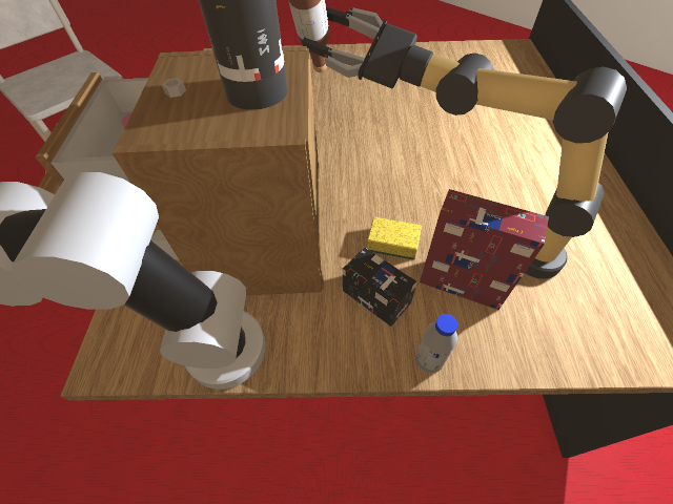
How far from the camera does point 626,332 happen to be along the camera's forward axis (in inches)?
27.07

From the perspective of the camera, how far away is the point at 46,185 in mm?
585

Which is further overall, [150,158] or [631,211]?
[631,211]

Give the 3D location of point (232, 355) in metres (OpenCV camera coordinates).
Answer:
(-0.151, 0.151, 0.549)

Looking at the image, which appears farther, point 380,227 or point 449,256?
point 380,227

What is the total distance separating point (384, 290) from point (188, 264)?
0.34 meters

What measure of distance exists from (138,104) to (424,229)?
0.59m

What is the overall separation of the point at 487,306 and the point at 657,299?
12.89 inches

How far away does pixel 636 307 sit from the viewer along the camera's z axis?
71.7cm

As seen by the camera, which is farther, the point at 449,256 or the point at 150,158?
the point at 449,256

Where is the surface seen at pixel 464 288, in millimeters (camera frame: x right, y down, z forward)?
(241, 68, 713)

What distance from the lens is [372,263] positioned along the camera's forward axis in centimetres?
69.4

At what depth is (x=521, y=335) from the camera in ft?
2.26

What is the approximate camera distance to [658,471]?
116.8 centimetres

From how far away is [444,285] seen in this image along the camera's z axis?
732 millimetres

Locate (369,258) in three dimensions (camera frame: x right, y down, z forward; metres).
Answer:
(0.061, 0.013, 0.700)

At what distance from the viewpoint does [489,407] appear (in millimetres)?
1291

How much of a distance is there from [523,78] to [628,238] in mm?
483

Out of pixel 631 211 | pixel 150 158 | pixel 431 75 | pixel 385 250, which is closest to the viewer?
pixel 150 158

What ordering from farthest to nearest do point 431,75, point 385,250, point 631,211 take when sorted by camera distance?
1. point 631,211
2. point 385,250
3. point 431,75

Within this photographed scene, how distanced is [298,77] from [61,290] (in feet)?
1.35

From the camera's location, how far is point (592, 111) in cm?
50.1

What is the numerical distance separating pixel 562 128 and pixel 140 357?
0.78m
